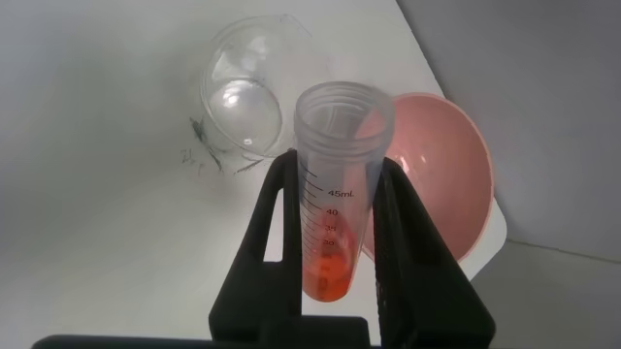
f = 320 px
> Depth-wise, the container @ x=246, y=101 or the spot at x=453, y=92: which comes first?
the container @ x=246, y=101
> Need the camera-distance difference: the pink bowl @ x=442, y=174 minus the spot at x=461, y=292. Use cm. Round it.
24 centimetres
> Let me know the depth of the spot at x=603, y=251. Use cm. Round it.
31 centimetres
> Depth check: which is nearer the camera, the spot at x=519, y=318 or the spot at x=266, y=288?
the spot at x=266, y=288
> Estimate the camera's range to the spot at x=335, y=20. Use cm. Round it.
31 centimetres
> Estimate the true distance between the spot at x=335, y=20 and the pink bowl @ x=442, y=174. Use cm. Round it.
19 centimetres
